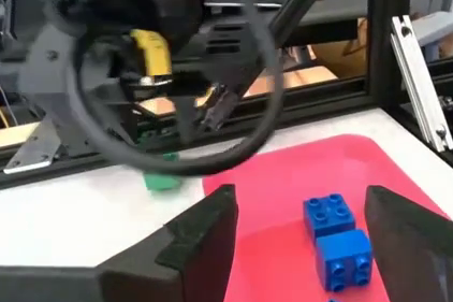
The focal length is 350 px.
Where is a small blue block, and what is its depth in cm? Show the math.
Location: (345, 247)
Edge pixels: (338, 233), (350, 285)
Size in pixels = √((350 - 338)² + (285 - 233)²) = 53 px
Physical size ≈ 3.4 cm
Depth = focal length · physical size / size in pixels = 350 · 3.4 / 53 = 22.5 cm
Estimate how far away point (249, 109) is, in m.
0.434
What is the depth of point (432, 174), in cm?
31.3
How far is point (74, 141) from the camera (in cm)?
37.7
